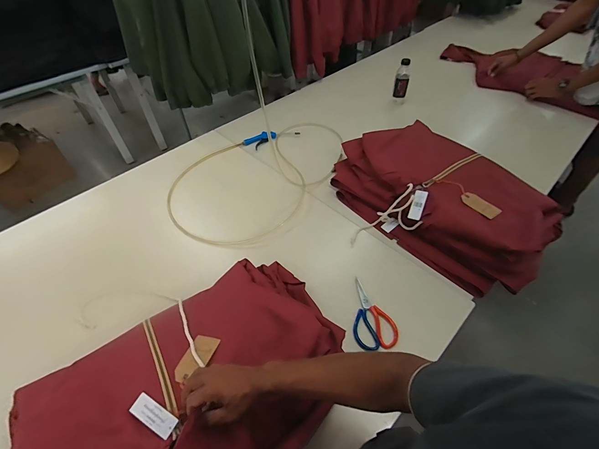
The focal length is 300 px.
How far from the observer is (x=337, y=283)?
0.824 m

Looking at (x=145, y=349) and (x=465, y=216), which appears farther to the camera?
(x=465, y=216)

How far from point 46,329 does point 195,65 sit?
3.473 feet

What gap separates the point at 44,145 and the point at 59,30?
0.823m

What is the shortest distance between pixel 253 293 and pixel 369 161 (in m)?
0.579

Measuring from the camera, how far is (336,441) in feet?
1.947

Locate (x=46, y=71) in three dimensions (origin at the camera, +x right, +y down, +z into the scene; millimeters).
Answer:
(-1471, -890, 1762)

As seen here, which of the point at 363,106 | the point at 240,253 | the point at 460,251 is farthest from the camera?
the point at 363,106

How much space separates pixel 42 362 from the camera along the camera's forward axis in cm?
77.6

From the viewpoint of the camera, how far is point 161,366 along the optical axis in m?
0.607

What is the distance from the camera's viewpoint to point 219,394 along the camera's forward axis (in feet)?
1.586

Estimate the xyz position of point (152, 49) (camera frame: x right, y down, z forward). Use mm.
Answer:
(-571, -677, 1173)

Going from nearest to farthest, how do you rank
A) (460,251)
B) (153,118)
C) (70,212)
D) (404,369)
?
(404,369) < (460,251) < (70,212) < (153,118)

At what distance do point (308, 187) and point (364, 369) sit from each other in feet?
2.644

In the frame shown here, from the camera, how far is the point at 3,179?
6.568ft

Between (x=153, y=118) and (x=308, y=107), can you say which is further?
(x=153, y=118)

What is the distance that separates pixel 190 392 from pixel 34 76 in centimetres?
214.3

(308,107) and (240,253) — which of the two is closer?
(240,253)

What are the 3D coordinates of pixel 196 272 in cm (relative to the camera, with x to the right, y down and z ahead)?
(-30.4, 14.1, 89.5)

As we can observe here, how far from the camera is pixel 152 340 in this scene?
2.154ft

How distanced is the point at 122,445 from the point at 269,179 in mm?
769

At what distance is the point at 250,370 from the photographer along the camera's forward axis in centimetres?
50.5

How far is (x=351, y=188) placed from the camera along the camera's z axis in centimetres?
100.8
